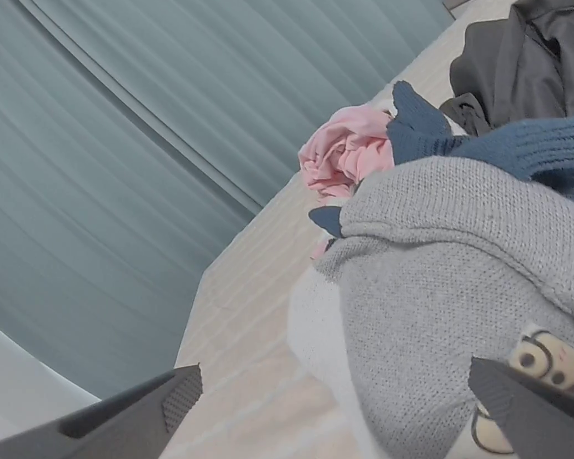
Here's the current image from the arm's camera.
Prompt: Estimate, in the real 3D scene, the distance from point (388, 312) to point (198, 279). Use a full sentence.
Response: Point (388, 312) and point (198, 279) are 1364 millimetres apart.

Prompt: Which object lies further away from the lens, point (504, 264) or point (492, 10)? Use a full sentence.
Response: Comparing point (504, 264) with point (492, 10), the object at greater depth is point (492, 10).

Prompt: What's the distance from my viewpoint to point (388, 312)? Use a full sentence.
Response: From where the picture was taken, point (388, 312) is about 140 millimetres away.

